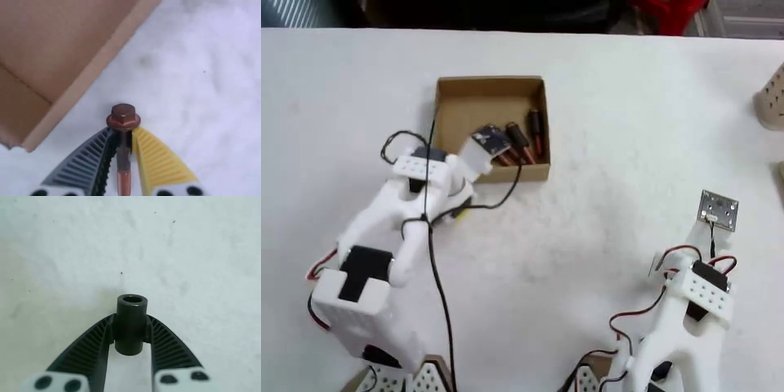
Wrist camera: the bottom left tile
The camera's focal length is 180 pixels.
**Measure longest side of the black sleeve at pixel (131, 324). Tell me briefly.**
It measures roughly 0.040 meters.

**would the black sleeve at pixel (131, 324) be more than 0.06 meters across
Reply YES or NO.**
NO.

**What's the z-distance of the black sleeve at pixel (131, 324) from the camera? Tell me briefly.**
Somewhere near 0.113 meters.

